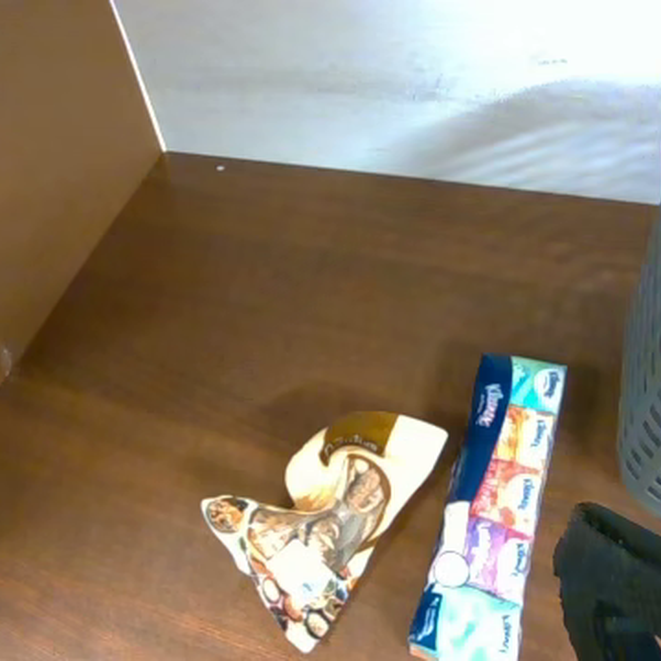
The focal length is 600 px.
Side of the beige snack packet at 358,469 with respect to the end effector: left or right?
Right for the beige snack packet at 358,469.
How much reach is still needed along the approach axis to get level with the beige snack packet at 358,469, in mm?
It's 345 millimetres.
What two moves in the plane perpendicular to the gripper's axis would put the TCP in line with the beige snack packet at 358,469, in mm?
Shift 86 millimetres to the right and 265 millimetres down.
